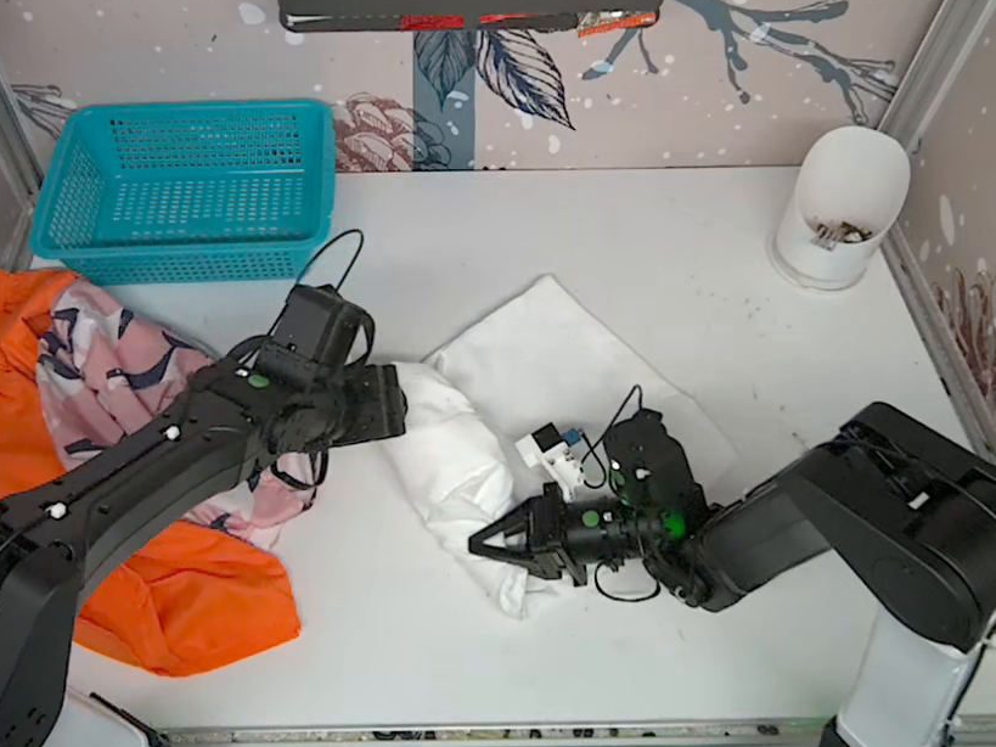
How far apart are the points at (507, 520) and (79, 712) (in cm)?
43.3
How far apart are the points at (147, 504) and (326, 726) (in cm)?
31.0
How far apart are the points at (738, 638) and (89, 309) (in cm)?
76.2
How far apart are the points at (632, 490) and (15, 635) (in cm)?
51.6
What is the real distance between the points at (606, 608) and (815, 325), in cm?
45.5
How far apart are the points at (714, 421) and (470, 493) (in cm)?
29.7
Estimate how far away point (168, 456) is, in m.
0.55
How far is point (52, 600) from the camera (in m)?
0.43
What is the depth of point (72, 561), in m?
0.46
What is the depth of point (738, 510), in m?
0.67
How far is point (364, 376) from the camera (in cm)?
79.9
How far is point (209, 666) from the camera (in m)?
0.83
